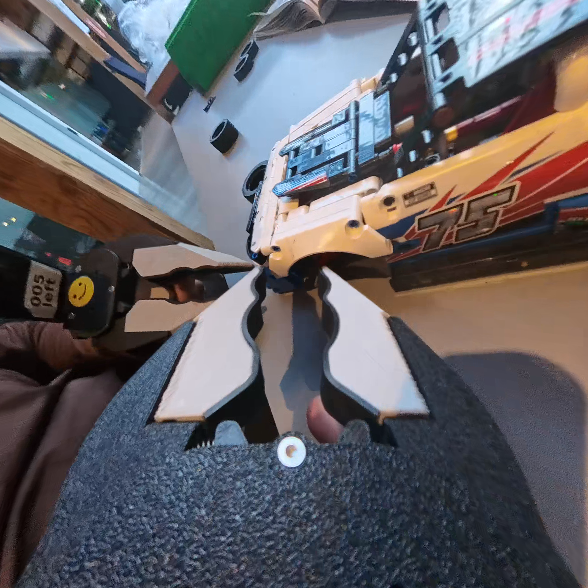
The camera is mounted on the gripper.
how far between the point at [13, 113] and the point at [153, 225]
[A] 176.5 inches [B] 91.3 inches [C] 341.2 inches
A
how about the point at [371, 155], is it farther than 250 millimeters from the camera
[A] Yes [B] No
B
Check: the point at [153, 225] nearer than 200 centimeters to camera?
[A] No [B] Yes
B
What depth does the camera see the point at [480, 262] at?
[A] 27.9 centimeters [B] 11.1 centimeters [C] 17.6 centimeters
B
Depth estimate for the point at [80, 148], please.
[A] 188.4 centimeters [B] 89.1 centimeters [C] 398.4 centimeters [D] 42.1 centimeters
C
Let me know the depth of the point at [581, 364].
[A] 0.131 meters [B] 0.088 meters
B
